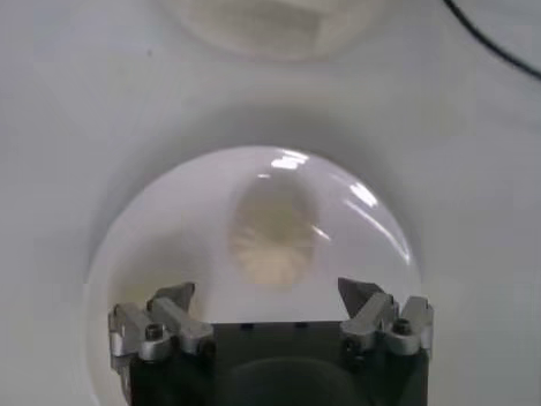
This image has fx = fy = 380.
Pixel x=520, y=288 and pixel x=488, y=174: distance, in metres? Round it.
0.13 metres
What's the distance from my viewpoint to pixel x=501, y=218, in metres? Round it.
0.41 metres
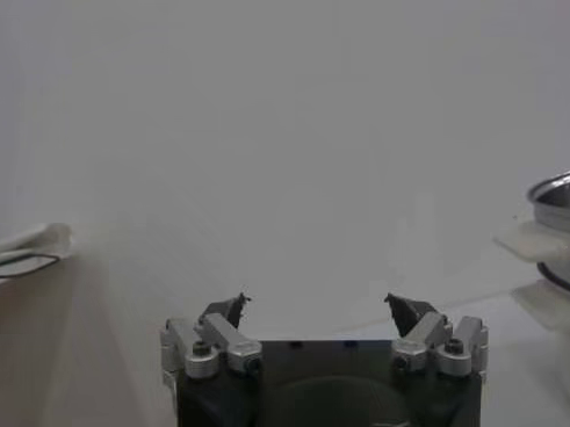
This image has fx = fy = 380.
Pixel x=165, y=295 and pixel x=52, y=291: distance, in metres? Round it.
0.21 metres
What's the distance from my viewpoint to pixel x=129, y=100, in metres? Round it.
0.62 metres
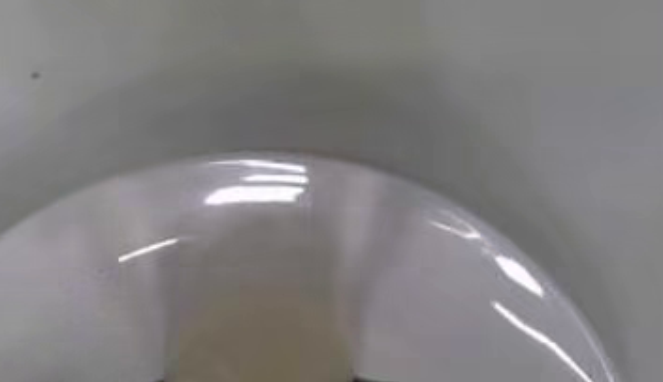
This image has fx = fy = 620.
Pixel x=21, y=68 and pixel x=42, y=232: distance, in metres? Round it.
0.07 metres
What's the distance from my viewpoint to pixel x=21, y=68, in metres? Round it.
0.24 metres
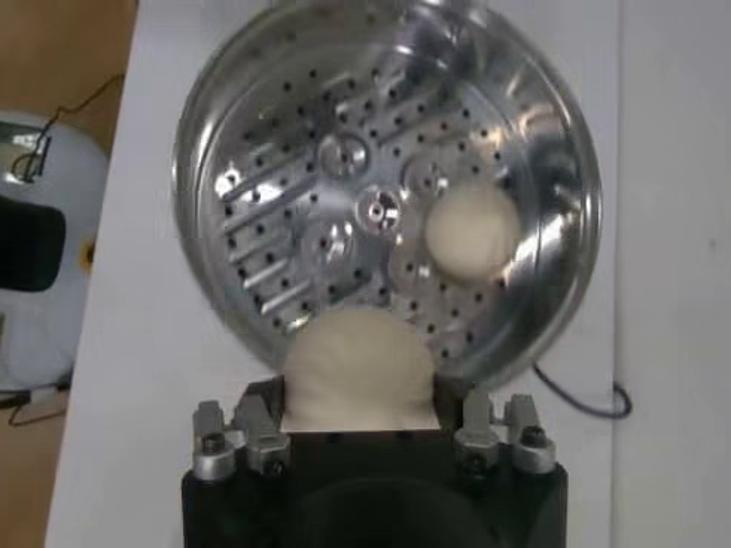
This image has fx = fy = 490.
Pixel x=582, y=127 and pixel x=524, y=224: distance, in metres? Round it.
0.08 metres
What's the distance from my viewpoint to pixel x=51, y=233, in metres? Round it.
0.94 metres
